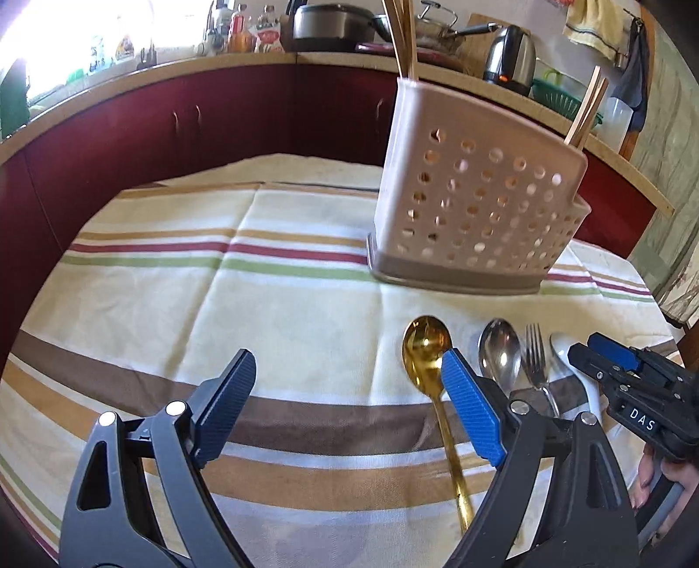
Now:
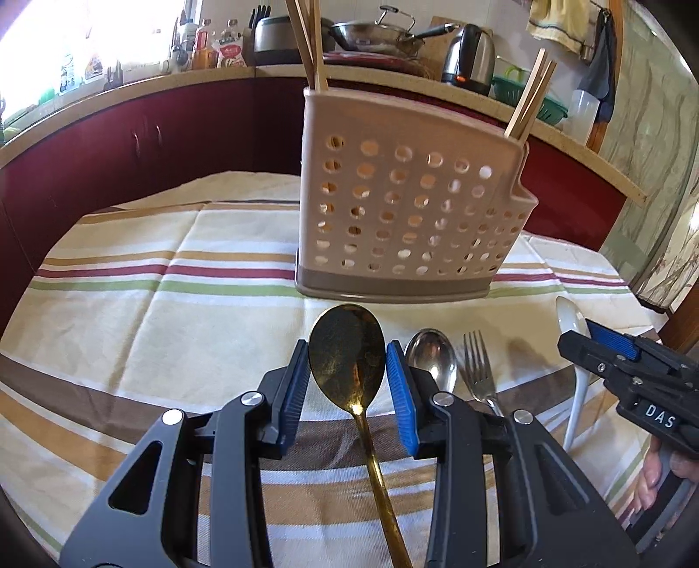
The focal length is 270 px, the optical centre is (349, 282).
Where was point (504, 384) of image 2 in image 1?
[554, 375]
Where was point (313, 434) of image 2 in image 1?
[400, 418]
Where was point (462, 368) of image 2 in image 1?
[523, 357]
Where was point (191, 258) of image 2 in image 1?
[255, 238]
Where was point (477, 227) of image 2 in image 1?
[542, 228]
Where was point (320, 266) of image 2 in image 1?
[401, 253]
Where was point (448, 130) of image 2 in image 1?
[533, 139]
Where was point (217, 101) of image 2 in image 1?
[258, 84]
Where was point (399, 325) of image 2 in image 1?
[467, 314]
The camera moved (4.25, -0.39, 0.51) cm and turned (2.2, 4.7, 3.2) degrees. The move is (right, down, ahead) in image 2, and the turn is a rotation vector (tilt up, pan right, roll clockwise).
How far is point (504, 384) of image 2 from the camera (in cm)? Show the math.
Same point in image 1: (554, 375)
Lens distortion: too large to triangulate
Depth by eye ≈ 17.2 cm
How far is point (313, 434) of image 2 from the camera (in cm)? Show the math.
Same point in image 1: (400, 418)
Lens distortion: too large to triangulate
Depth by eye ≈ 13.5 cm
